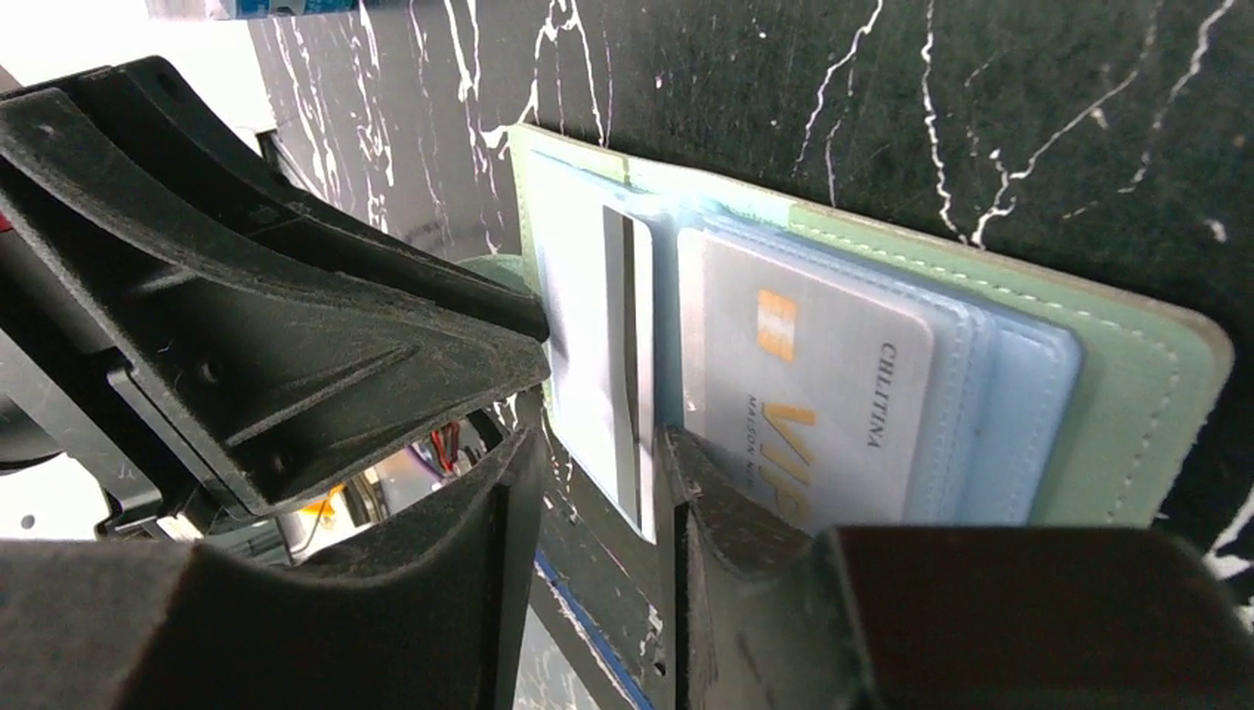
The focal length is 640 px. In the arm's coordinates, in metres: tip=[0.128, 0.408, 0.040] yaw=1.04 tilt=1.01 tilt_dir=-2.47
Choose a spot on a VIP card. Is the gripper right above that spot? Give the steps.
VIP card: pixel (828, 370)
Where the gripper would land: (635, 420)
Gap right in the image ~ 0.050 m
Gap up in the image ~ 0.040 m
Image right, in the arm's axes = (cos(yaw), sin(yaw)) = (cos(1.04), sin(1.04)) = (0.506, 0.862)
Image up, in the arm's axes = (-sin(yaw), cos(yaw)) = (-0.862, 0.506)
Move = gap right * image right + gap up * image up = 0.050 * (0.506, 0.862) + 0.040 * (-0.862, 0.506) = (-0.009, 0.063) m
Goal = tip + move = (0.128, 0.408) + (-0.009, 0.063) = (0.119, 0.471) m
Distance to move = sqrt((-0.009)**2 + 0.063**2) = 0.064 m
Lined up (within 0.02 m)? 0.064 >= 0.02, so no
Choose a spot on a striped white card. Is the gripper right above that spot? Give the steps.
Striped white card: pixel (621, 355)
Where the gripper would land: (635, 420)
Gap right in the image ~ -0.005 m
Gap up in the image ~ 0.016 m
Image right, in the arm's axes = (cos(yaw), sin(yaw)) = (cos(1.04), sin(1.04)) = (0.506, 0.862)
Image up, in the arm's axes = (-sin(yaw), cos(yaw)) = (-0.862, 0.506)
Move = gap right * image right + gap up * image up = -0.005 * (0.506, 0.862) + 0.016 * (-0.862, 0.506) = (-0.016, 0.004) m
Goal = tip + move = (0.128, 0.408) + (-0.016, 0.004) = (0.112, 0.412) m
Distance to move = sqrt((-0.016)**2 + 0.004**2) = 0.016 m
Lined up (within 0.02 m)? 0.016 < 0.02, so yes
